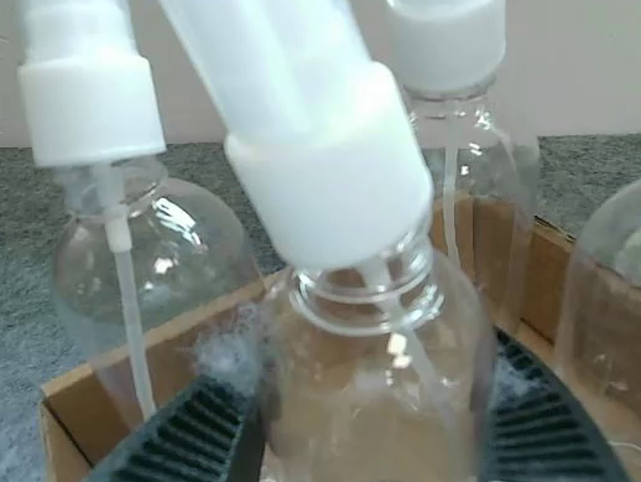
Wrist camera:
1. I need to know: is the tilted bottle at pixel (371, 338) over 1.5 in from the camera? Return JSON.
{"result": true}
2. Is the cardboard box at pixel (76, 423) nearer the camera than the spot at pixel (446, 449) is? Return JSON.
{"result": false}
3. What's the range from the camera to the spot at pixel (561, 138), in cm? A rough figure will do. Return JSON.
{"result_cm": 29}
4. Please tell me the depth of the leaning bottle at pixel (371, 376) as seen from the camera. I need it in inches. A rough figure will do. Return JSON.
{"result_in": 3}
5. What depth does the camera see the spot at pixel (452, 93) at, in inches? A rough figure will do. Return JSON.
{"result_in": 4}
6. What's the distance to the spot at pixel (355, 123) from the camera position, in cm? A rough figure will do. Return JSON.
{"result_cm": 7}
